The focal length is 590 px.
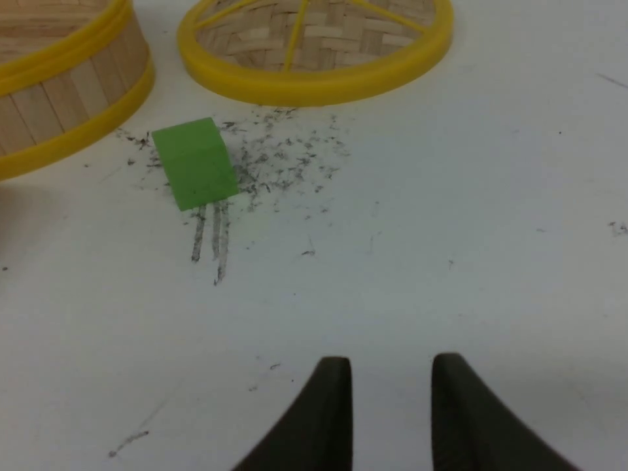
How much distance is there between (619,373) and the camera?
9.13 inches

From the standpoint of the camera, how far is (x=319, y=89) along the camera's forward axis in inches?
15.99

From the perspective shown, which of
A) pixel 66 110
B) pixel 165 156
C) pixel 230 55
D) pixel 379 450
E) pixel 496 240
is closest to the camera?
pixel 379 450

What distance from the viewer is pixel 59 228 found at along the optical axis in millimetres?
344

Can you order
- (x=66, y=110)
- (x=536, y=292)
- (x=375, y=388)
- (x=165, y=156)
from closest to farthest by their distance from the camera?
(x=375, y=388) → (x=536, y=292) → (x=165, y=156) → (x=66, y=110)

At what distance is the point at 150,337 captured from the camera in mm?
277

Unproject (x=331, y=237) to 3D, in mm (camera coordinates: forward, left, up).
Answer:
(313, -9, -1)

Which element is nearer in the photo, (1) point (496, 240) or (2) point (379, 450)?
(2) point (379, 450)

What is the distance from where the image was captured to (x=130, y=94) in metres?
0.426

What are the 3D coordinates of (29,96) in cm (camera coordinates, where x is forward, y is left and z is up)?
(36.8, 16.6, 8.2)

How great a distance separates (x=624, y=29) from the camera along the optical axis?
452mm

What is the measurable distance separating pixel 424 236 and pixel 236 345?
0.110 m

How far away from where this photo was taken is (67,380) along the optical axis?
26.6 centimetres

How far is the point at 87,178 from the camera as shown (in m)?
0.379

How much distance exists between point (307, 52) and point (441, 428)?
0.361m

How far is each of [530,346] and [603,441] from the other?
0.156 ft

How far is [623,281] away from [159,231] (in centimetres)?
23.9

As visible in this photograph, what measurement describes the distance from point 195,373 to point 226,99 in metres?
0.235

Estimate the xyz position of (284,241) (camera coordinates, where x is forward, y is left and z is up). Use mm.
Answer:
(315, 15, -3)

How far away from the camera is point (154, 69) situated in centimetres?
47.0

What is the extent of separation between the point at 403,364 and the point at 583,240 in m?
0.118

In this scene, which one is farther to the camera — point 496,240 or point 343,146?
point 343,146

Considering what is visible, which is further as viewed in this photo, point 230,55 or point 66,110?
point 230,55
